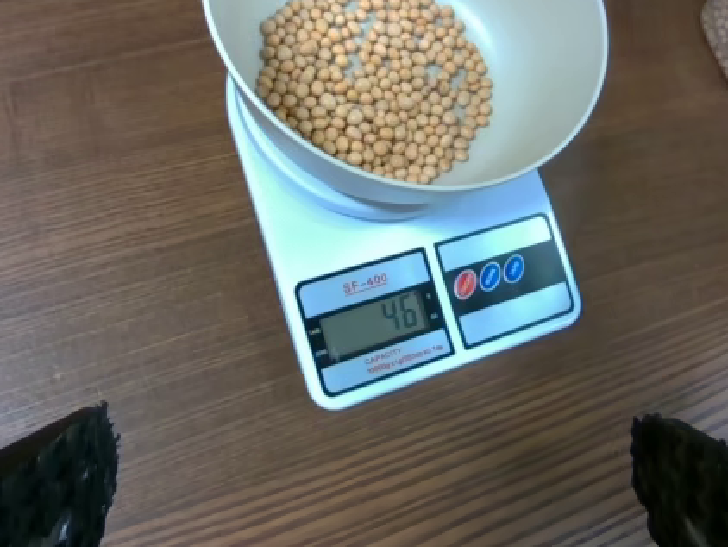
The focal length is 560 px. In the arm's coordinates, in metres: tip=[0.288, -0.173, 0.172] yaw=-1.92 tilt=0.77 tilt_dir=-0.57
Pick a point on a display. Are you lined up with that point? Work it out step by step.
Display: pixel (383, 320)
Going straight down, the gripper lands at: (308, 422)
Error right in the picture ≈ 0.033 m
Error up in the picture ≈ 0.047 m
Picture right, in the arm's axes = (cos(yaw), sin(yaw)) = (cos(-1.92), sin(-1.92)) = (-0.342, -0.940)
Picture up, in the arm's axes = (-sin(yaw), cos(yaw)) = (0.940, -0.342)
Move = error right · picture right + error up · picture up = 0.033 · (-0.342, -0.940) + 0.047 · (0.940, -0.342) = (0.033, -0.047) m
Goal = tip + move = (0.288, -0.173) + (0.033, -0.047) = (0.321, -0.220) m
Distance to move = √(0.033² + (-0.047)²) = 0.057 m
Lined up (within 0.02 m)? 0.057 ≥ 0.02, so no
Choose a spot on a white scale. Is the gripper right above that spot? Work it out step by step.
White scale: pixel (418, 289)
Going straight down, the gripper lands at: (308, 422)
Error right in the picture ≈ 0.050 m
Error up in the picture ≈ 0.063 m
Picture right, in the arm's axes = (cos(yaw), sin(yaw)) = (cos(-1.92), sin(-1.92)) = (-0.342, -0.940)
Picture up, in the arm's axes = (-sin(yaw), cos(yaw)) = (0.940, -0.342)
Move = error right · picture right + error up · picture up = 0.050 · (-0.342, -0.940) + 0.063 · (0.940, -0.342) = (0.042, -0.069) m
Goal = tip + move = (0.288, -0.173) + (0.042, -0.069) = (0.330, -0.242) m
Distance to move = √(0.042² + (-0.069)²) = 0.081 m
Lined up (within 0.02 m)? 0.081 ≥ 0.02, so no
